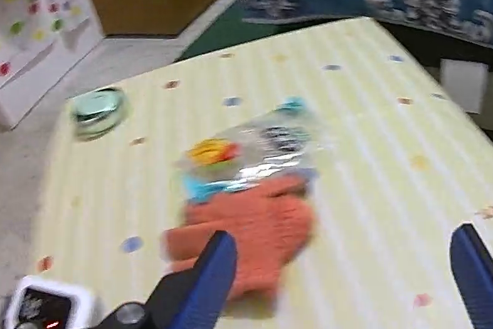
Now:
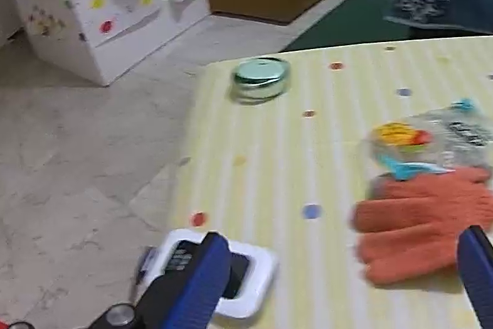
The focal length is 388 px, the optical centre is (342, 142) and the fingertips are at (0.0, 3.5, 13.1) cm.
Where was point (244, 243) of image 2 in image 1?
[71, 284]
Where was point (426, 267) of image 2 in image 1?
[224, 294]
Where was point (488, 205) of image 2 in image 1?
[293, 219]
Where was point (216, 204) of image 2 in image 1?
[57, 247]
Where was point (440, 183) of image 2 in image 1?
[235, 202]
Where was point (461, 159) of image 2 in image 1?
[268, 169]
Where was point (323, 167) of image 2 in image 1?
[146, 196]
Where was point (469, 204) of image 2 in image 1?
[266, 222]
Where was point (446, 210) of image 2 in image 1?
[237, 232]
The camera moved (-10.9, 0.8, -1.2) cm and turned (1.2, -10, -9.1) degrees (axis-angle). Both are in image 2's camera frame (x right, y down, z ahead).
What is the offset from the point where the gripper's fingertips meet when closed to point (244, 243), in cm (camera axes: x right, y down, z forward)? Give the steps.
In image 1: (71, 284)
Lens distortion: too large to triangulate
Estimated depth ≈ 27.3 cm
Right of the camera ≈ -7.2 cm
Down from the camera ≈ 7.5 cm
Offset = (right, down, depth) - fingertips = (-7.2, 7.5, 27.3) - (0.0, 3.5, 13.1) = (-7.2, 4.0, 14.2) cm
Between the fingers? no
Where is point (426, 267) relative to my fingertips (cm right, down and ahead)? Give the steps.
In image 1: (224, 294)
Lens distortion: too large to triangulate
Estimated depth ≈ 25.2 cm
Right of the camera ≈ 5.8 cm
Down from the camera ≈ 8.6 cm
Offset = (right, down, depth) - fingertips = (5.8, 8.6, 25.2) - (0.0, 3.5, 13.1) = (5.8, 5.1, 12.1) cm
Between the fingers? no
